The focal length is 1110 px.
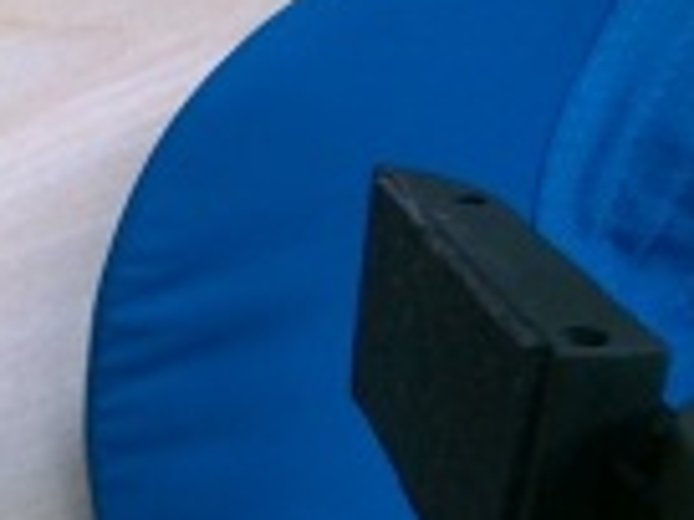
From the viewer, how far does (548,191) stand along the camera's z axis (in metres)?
0.173

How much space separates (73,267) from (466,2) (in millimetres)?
69

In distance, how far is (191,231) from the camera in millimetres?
141

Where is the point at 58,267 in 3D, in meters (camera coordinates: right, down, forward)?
(-0.045, 0.001, 0.167)

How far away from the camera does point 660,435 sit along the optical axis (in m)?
0.082

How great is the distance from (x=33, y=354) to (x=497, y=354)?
9.3cm

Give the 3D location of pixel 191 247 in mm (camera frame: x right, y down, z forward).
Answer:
(-20, -2, 141)

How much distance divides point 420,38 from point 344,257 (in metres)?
0.032

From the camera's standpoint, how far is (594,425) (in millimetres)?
83

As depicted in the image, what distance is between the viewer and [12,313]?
16.1 centimetres

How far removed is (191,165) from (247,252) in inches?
0.55

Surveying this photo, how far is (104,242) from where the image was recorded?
172 mm

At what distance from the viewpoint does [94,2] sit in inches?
7.76

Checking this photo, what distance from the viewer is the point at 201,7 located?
0.667 feet

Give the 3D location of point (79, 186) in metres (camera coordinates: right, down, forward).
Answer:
(-0.043, -0.012, 0.176)

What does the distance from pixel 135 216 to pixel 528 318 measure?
66mm

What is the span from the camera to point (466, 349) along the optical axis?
0.297ft
